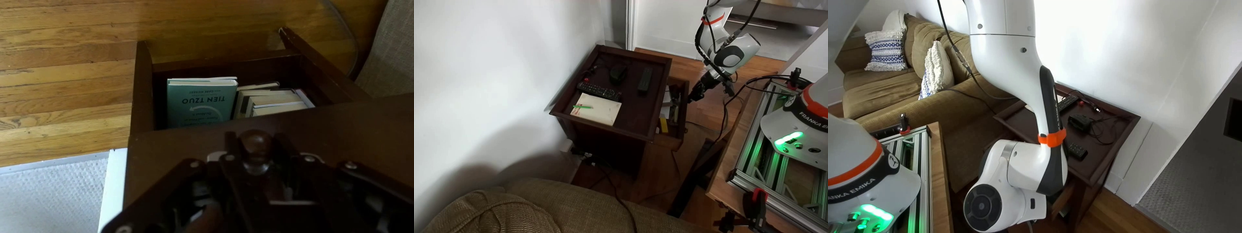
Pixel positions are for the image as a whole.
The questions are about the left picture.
**Question:** distance from camera to the round wooden knob at <256, 142>? Answer in a sentence.
**Answer:** The depth of the round wooden knob at <256, 142> is 16.2cm.

**Question:** Tell me the distance between the spot at <16, 212> and the round wooden knob at <256, 142>. Answer in a sentence.
**Answer:** distance from the spot at <16, 212> to the round wooden knob at <256, 142> is roughly 129.7cm

**Question:** If I'm looking through this camera, how far away is the spot at <26, 63>? Answer in a sentence.
**Answer:** The range from the camera to the spot at <26, 63> is 67.4cm.

**Question:** what is distance of the spot at <390, 82> to the camera
Answer in a sentence.
**Answer:** In camera coordinates, the spot at <390, 82> has a depth of 71.4cm.

